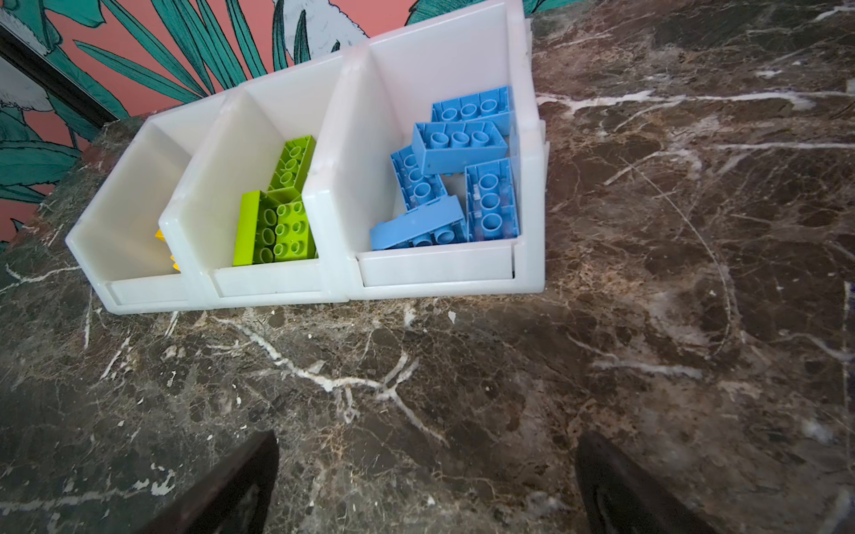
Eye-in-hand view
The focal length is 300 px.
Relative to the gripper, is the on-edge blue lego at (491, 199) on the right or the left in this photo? right
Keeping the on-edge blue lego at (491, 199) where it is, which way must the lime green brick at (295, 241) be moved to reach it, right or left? right
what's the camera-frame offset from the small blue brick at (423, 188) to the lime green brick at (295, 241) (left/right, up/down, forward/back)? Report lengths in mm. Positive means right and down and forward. -103, +35, +20
